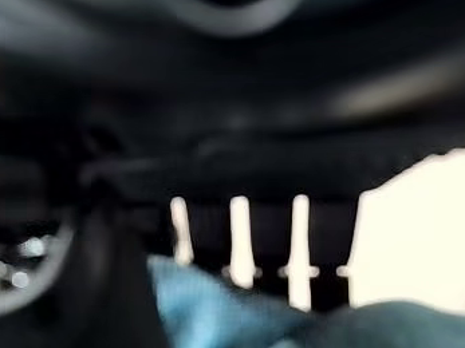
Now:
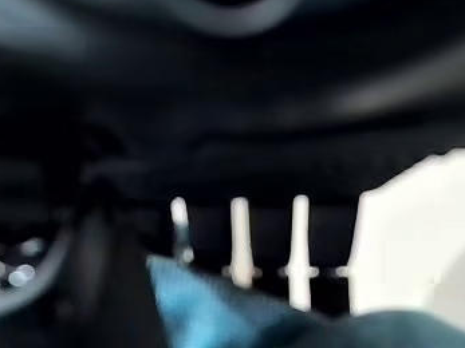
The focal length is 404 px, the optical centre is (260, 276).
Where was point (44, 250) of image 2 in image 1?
on the gripper
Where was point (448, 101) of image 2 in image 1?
on the gripper
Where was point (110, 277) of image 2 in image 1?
on the gripper
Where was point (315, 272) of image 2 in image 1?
on the gripper
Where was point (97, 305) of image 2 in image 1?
on the gripper
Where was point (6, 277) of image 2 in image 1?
on the gripper
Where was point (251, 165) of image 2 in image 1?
on the gripper
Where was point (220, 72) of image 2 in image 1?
on the gripper
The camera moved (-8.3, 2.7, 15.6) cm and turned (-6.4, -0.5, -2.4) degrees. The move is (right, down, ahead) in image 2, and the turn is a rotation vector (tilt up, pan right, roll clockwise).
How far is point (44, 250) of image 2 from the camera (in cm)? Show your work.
In image 1: it moves with the camera, so can't triangulate
Depth ~ 6.6 cm
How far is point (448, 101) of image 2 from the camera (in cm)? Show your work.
In image 1: it moves with the camera, so can't triangulate
Depth ~ 6.1 cm
